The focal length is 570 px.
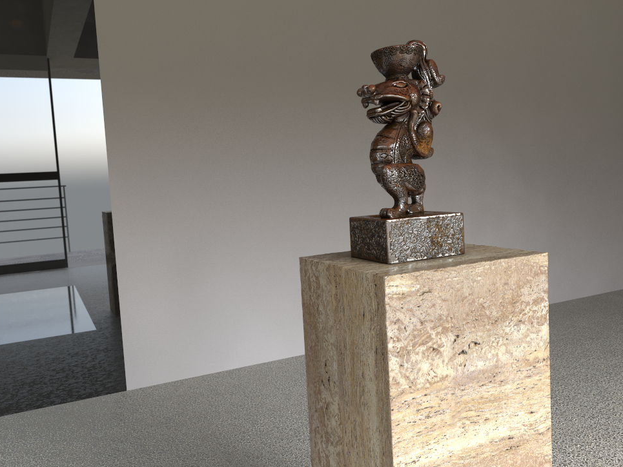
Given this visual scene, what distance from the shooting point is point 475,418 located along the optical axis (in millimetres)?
909

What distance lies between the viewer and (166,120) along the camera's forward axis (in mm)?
2413

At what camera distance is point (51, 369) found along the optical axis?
7.48ft

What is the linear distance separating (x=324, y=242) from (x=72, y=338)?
1.19 metres

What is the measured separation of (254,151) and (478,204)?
136 centimetres

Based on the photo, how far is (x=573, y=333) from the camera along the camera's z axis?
2.86 metres

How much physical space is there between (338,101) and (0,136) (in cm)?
147

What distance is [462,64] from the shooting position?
10.1ft

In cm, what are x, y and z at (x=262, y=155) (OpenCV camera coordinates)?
(-22, -36, 261)

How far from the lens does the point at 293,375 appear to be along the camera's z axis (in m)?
2.49

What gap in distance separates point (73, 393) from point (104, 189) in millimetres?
833

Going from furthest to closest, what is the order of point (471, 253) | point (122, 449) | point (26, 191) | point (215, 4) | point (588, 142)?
point (588, 142) → point (215, 4) → point (26, 191) → point (122, 449) → point (471, 253)

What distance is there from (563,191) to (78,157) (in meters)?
2.75

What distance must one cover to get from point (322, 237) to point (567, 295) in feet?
5.78

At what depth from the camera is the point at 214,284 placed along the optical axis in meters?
2.55

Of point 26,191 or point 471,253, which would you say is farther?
point 26,191

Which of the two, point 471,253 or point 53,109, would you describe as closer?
point 471,253

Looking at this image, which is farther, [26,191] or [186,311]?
[186,311]

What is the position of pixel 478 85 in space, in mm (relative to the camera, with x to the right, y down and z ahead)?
(919, -818, 3145)

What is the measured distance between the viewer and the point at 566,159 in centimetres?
348

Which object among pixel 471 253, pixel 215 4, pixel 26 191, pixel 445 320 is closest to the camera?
pixel 445 320

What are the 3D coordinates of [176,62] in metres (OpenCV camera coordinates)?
(-0.57, -0.73, 2.42)

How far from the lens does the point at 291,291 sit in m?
2.72
